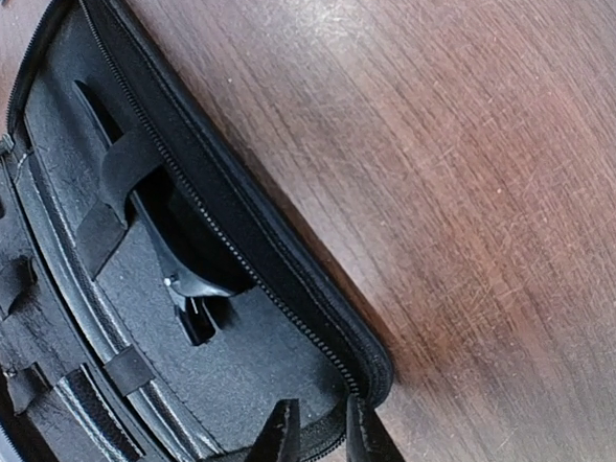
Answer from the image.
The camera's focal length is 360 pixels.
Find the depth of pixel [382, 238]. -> ~9.8 cm.
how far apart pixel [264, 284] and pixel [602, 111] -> ~10.7 cm.
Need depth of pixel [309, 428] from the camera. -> ~10.9 cm.
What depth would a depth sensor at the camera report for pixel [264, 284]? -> ~9.8 cm.
